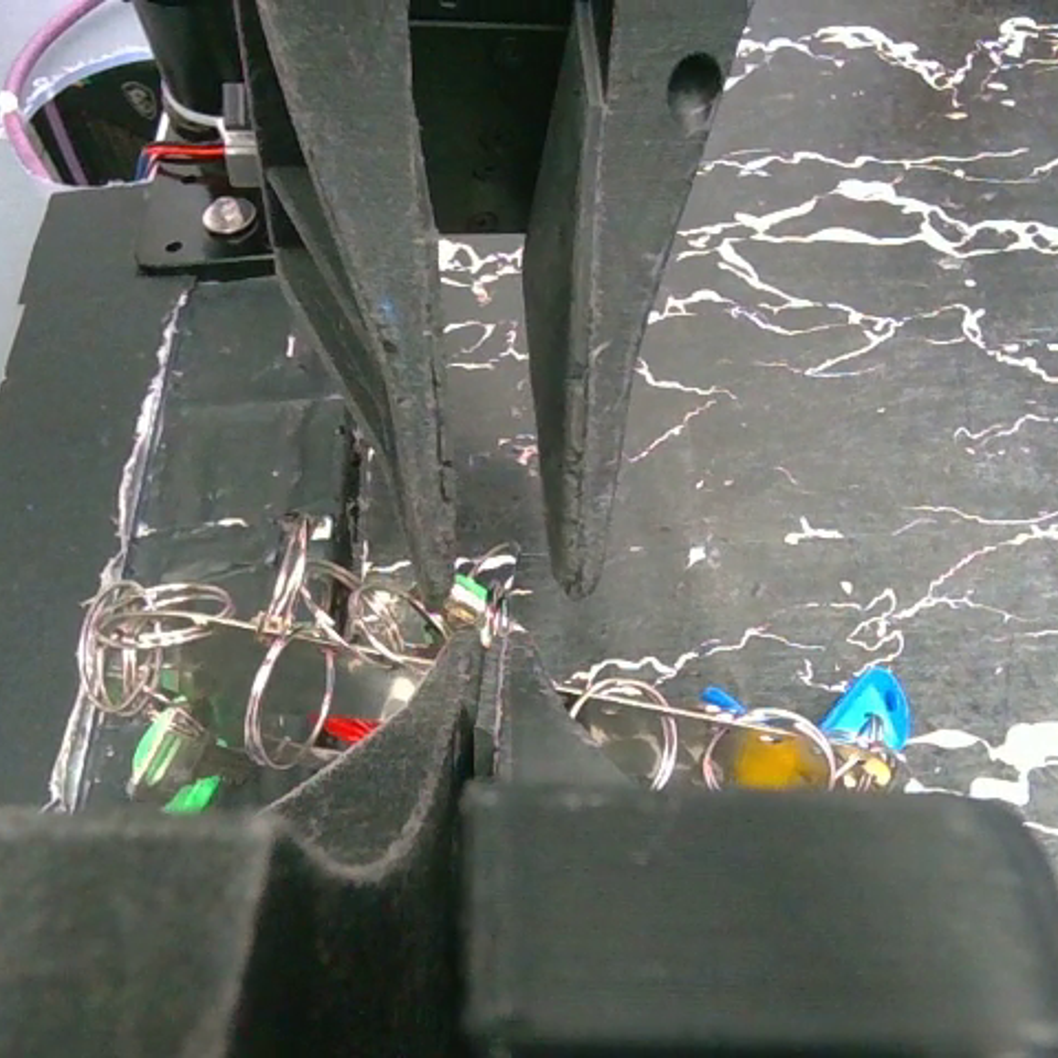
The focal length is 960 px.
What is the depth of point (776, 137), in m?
0.381
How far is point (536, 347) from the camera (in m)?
0.175
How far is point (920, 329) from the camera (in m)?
0.322
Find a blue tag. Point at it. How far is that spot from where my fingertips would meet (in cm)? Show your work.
Where the fingertips would meet: at (486, 652), depth ≈ 14.9 cm
Blue tag: at (869, 704), depth ≈ 24.2 cm
Ahead = object depth - fingertip depth = 24.2 - 14.9 = 9.3 cm
Right of the fingertips ≈ 9.2 cm
Down from the fingertips ≈ 2.4 cm
Distance = √(ahead² + right² + down²) = √(9.3² + 9.2² + 2.4²) = 13.3 cm
